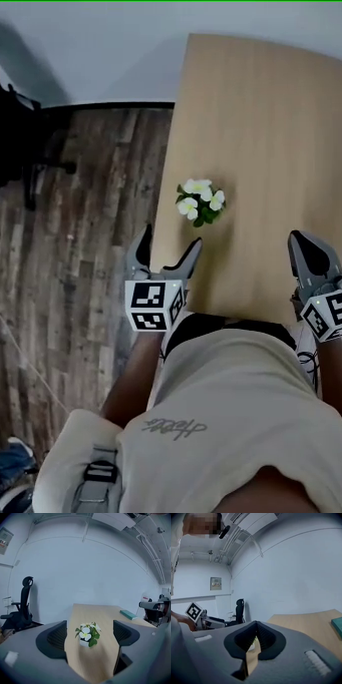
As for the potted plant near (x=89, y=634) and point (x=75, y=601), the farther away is point (x=75, y=601).
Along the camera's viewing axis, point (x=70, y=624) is 15 inches out.
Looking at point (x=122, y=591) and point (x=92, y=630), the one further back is point (x=122, y=591).
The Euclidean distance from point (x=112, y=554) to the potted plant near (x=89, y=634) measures 54 inches.
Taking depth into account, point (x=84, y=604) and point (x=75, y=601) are 7 inches apart.
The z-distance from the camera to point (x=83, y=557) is 29 inches.
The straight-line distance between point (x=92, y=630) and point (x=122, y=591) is 47 inches.
